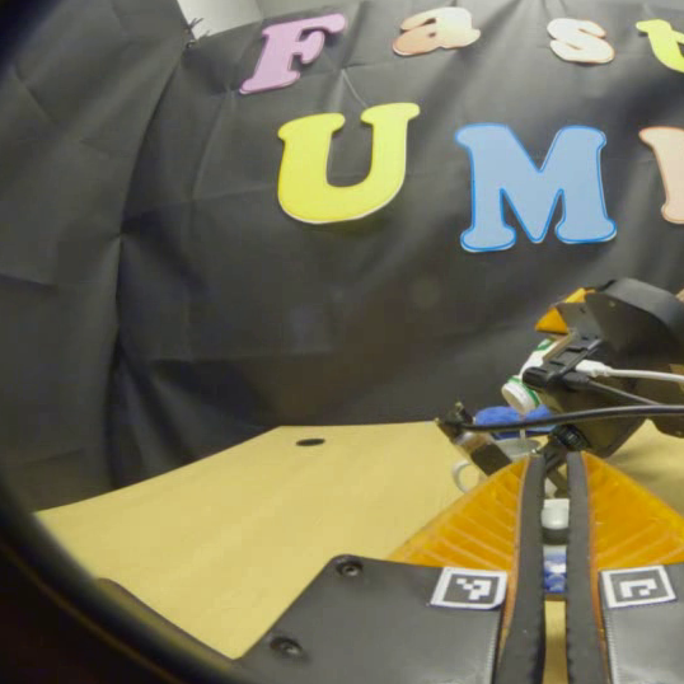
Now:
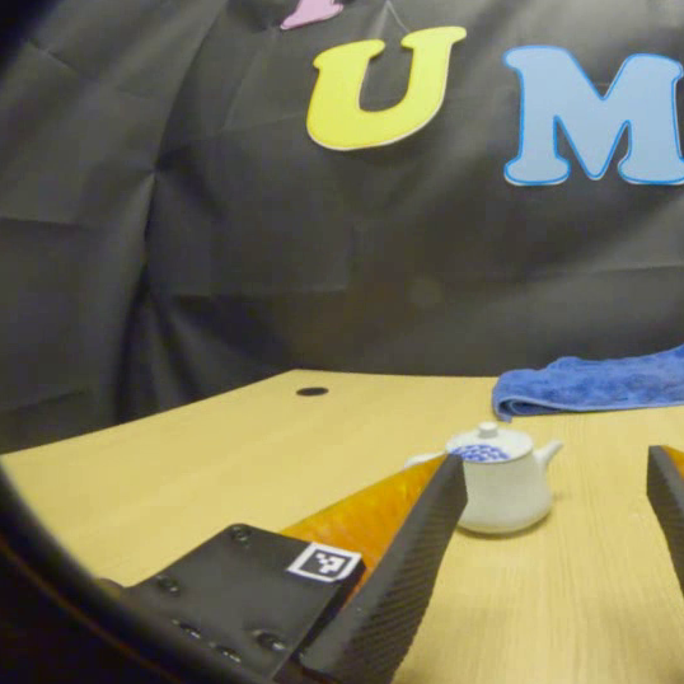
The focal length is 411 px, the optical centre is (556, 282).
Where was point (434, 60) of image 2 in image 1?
[392, 137]
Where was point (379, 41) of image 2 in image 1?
[339, 115]
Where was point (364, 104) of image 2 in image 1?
[331, 179]
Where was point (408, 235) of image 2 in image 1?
[380, 299]
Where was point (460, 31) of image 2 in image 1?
[414, 107]
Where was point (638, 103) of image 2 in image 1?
[569, 172]
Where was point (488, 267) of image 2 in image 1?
[453, 323]
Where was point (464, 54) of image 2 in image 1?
[419, 130]
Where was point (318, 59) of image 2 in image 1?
[282, 130]
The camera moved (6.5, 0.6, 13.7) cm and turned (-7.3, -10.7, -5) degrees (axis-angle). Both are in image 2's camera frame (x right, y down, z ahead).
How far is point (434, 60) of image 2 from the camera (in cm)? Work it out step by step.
Match in image 1: (392, 137)
Lens distortion: too large to triangulate
Estimated depth ≈ 71.9 cm
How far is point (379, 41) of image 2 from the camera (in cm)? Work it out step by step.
Match in image 1: (339, 115)
Lens distortion: too large to triangulate
Estimated depth ≈ 71.5 cm
